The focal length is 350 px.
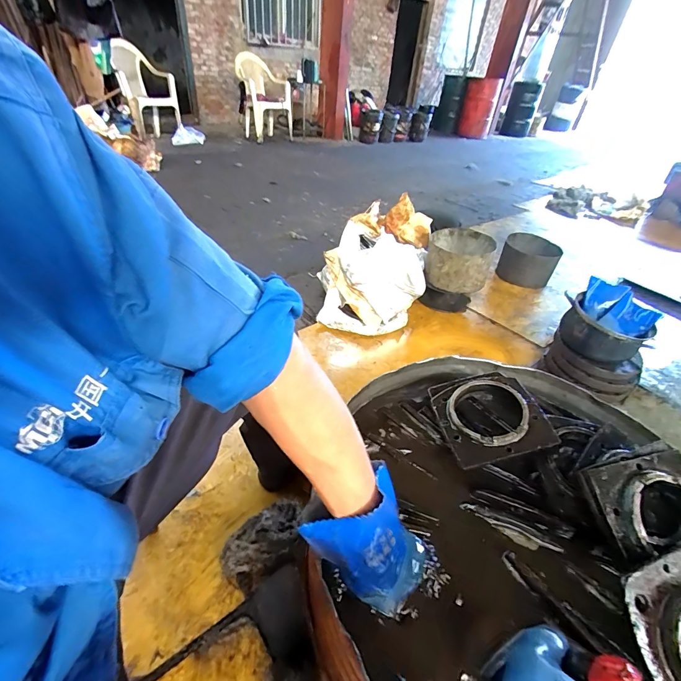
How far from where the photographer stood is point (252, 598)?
0.706 m

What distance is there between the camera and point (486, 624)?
406mm

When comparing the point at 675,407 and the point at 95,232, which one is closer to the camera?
the point at 95,232

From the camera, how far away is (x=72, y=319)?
0.741 feet

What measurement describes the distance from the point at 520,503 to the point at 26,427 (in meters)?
0.565

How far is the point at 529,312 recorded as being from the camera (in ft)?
5.294

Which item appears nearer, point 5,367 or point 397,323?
point 5,367

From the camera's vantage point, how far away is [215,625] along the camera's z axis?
67.6 cm

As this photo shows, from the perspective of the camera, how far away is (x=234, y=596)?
0.716m

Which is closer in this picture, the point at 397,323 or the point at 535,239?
the point at 397,323

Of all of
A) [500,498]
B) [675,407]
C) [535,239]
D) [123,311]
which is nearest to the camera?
[123,311]

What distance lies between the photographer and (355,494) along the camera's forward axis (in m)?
0.356

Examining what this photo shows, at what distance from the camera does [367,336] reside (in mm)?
1417

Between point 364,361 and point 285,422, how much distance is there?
1.044 m

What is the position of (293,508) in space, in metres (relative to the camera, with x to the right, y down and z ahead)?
(-0.108, 0.388, 0.808)

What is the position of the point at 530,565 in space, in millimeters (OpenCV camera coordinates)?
(245, 291, 451)

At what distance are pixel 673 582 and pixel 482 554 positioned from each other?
188mm

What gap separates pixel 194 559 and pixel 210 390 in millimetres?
690

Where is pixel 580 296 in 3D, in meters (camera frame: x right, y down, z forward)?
(0.763, -0.141, 1.111)

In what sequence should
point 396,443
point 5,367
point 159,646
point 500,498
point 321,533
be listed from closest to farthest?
point 5,367
point 321,533
point 500,498
point 396,443
point 159,646

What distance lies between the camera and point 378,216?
1.713 meters

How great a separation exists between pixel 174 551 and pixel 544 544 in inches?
29.10

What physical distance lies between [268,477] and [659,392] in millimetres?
1307
